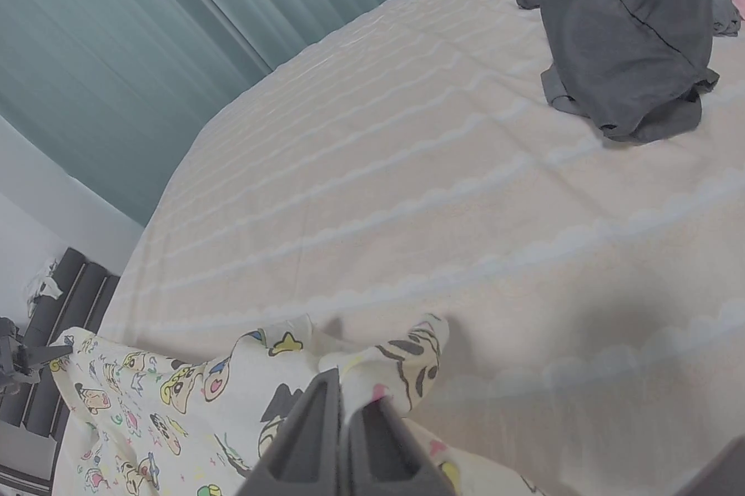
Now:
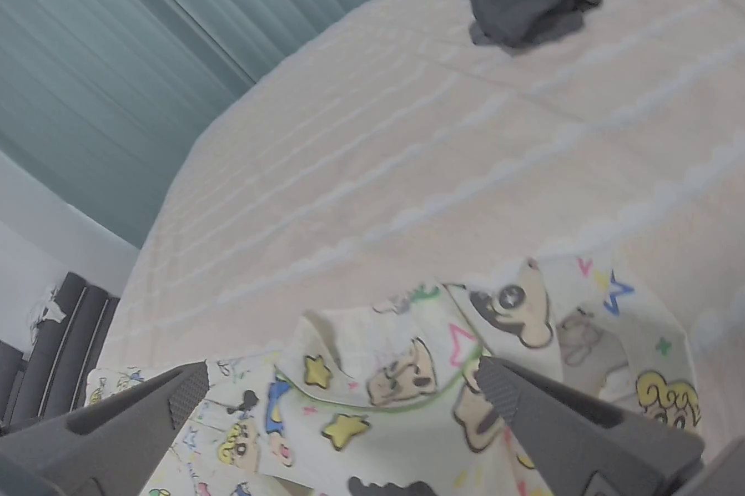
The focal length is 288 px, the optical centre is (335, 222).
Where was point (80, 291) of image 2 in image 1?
[78, 268]
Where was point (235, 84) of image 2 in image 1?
[250, 70]
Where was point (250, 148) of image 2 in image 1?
[249, 168]
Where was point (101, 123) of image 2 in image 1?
[108, 99]
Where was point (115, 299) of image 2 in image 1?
[114, 277]
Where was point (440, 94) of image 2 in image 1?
[496, 184]
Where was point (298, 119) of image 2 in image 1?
[306, 147]
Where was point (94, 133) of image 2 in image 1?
[100, 109]
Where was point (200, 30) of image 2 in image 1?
[215, 8]
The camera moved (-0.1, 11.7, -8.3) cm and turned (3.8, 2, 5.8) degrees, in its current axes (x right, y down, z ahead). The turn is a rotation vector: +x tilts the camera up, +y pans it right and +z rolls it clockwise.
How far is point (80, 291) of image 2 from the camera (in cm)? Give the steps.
In image 1: (78, 268)
Lens distortion: too large to triangulate
Depth by eye ≈ 152.9 cm
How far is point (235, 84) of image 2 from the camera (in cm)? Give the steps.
In image 1: (250, 70)
Lens distortion: too large to triangulate
Depth by eye ≈ 135.3 cm
